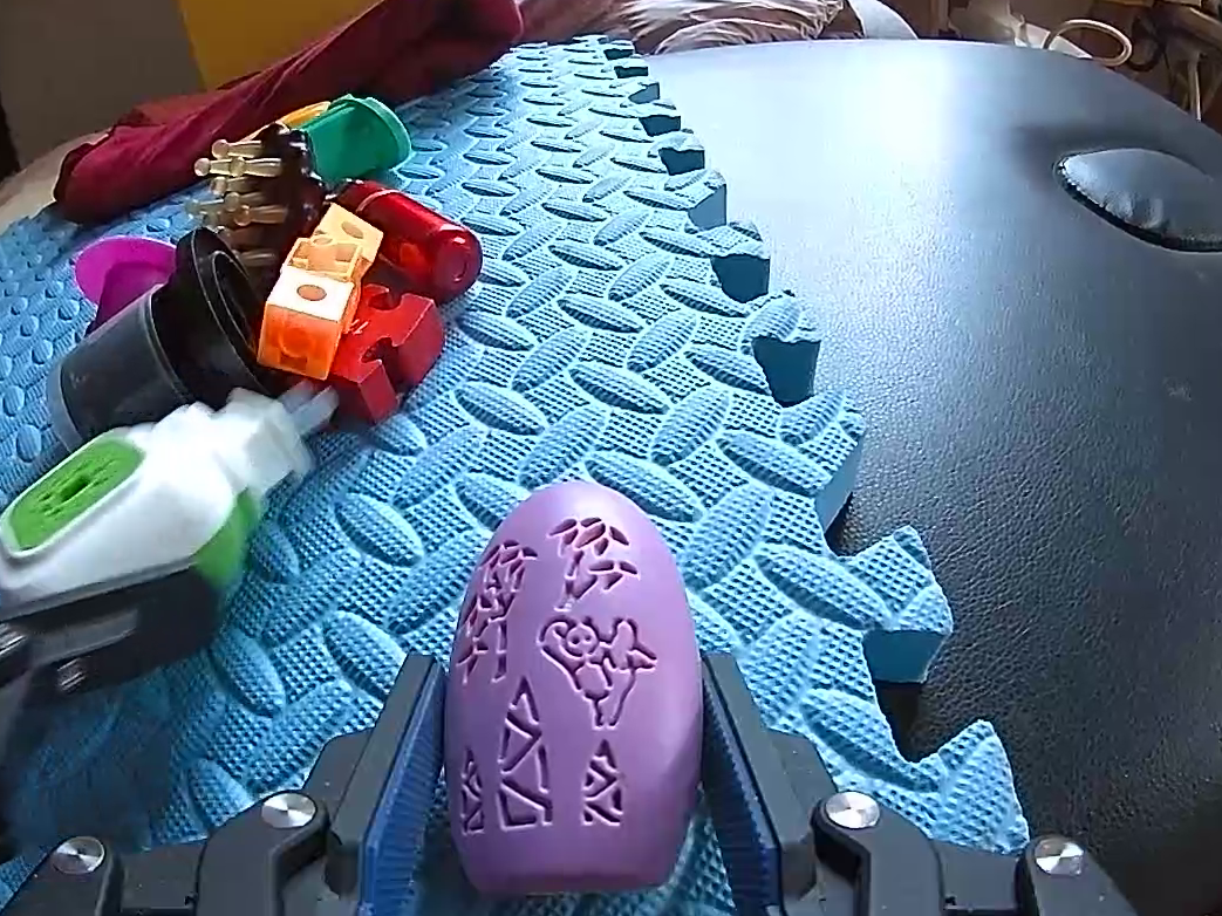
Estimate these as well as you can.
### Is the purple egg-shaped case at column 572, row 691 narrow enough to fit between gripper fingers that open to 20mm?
No

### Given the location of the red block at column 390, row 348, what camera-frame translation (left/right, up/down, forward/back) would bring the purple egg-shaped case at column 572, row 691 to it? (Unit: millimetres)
left 48, up 66, forward 87

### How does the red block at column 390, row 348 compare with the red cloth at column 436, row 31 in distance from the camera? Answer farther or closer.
closer

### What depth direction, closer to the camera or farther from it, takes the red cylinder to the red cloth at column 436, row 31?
farther

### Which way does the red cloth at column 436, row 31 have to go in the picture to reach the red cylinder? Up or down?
down

